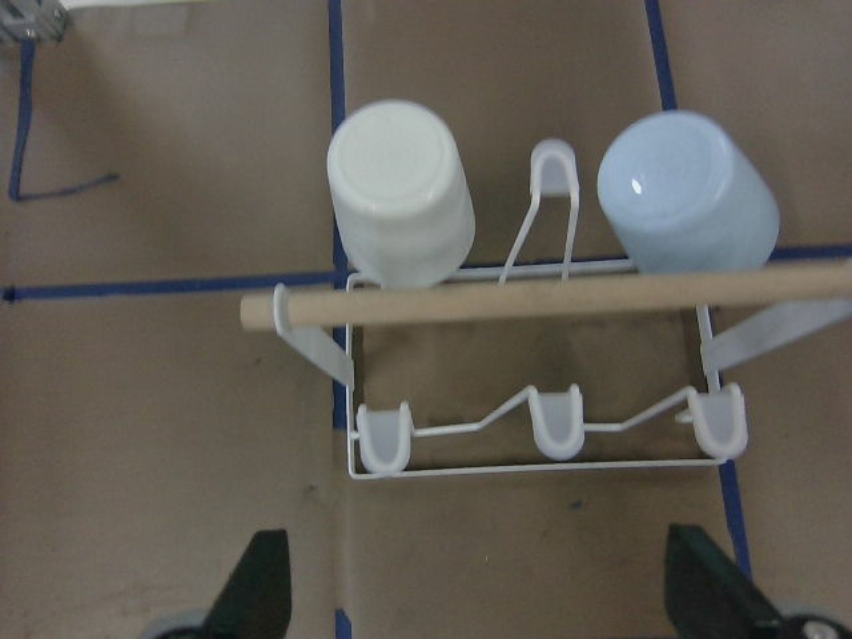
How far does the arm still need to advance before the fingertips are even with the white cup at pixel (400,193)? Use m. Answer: 0.115
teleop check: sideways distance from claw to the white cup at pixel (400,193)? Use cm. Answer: left 2.4
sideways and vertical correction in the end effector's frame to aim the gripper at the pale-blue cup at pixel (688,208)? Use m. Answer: right 0.098; up 0.093
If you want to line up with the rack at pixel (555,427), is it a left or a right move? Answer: right
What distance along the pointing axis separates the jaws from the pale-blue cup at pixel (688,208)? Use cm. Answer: 11.2
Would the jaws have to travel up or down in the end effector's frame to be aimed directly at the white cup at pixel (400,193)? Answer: up
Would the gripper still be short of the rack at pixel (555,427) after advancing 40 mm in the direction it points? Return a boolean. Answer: true
